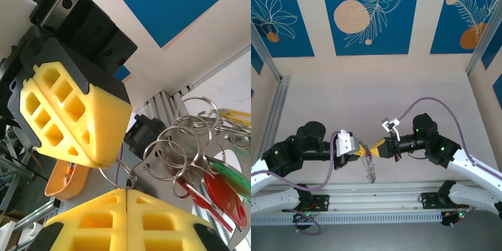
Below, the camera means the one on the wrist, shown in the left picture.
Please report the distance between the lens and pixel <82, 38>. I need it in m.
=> Estimated at 0.136 m.
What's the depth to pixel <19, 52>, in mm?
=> The depth is 120 mm.
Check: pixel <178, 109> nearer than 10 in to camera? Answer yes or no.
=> no
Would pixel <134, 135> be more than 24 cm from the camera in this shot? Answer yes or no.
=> yes
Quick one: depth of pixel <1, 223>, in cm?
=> It's roughly 222.0 cm from the lens.
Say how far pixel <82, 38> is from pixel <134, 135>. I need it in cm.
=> Close to 30.1 cm.
